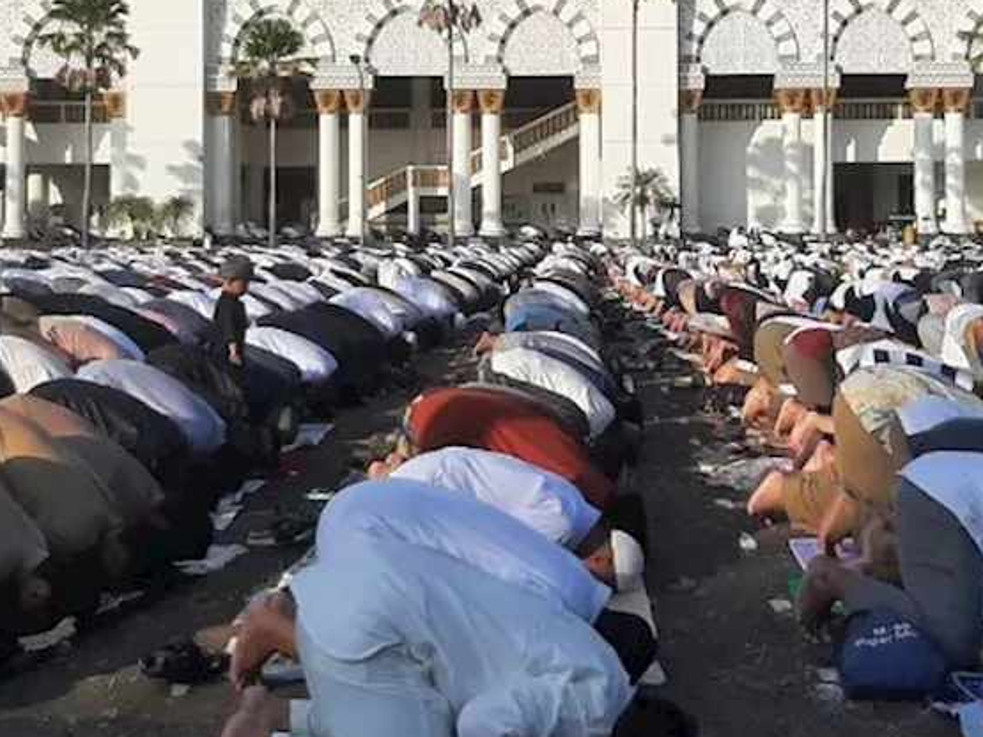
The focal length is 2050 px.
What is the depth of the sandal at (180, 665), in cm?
821.1
